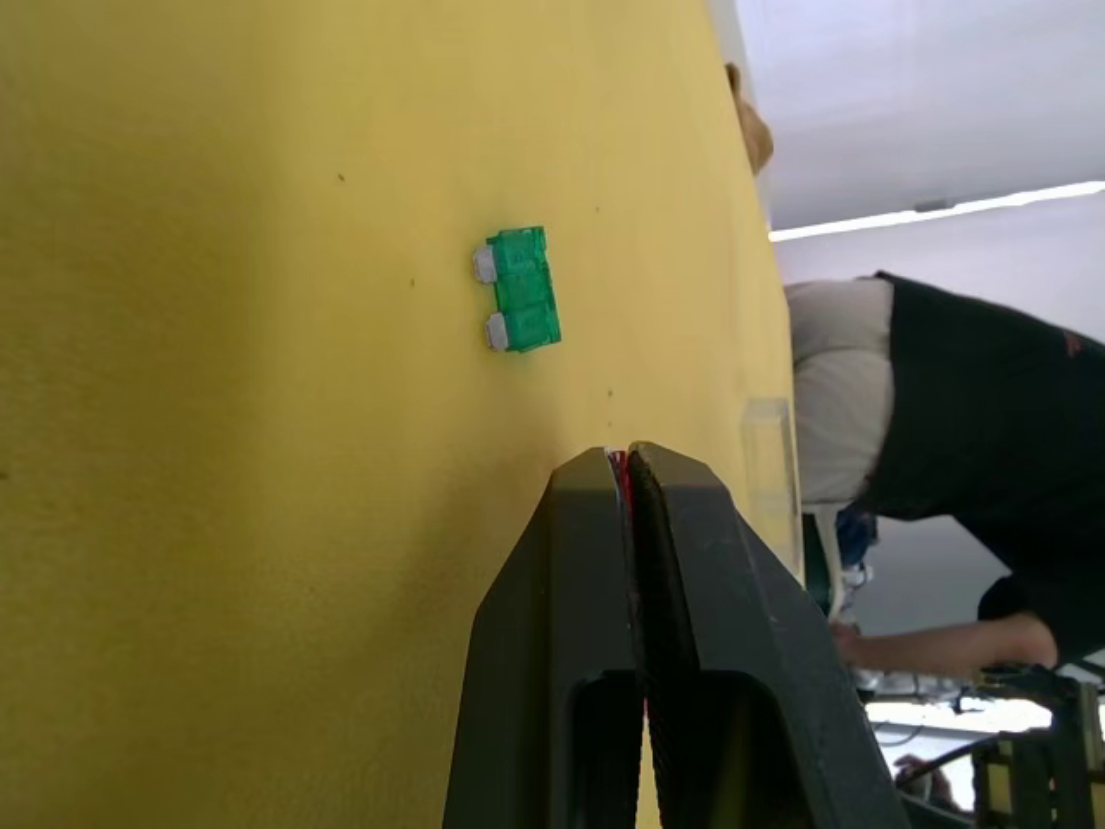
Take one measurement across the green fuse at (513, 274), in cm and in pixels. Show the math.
Physical span ≈ 2.1 cm
Edge pixels: (506, 230), (526, 351)
Apparent span = √((526 − 506)² + (351 − 230)²) = 123 px
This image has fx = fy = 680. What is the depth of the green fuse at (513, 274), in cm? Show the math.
Distance from the camera = focal length × physical span ÷ apparent span = 680 × 2.1 ÷ 123 = 11.6 cm
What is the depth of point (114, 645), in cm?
5.9
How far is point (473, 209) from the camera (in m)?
0.126
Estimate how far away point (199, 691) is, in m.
0.065
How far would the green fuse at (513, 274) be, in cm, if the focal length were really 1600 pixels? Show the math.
Distance from the camera = focal length × physical span ÷ apparent span = 1600 × 2.1 ÷ 123 = 27.3 cm
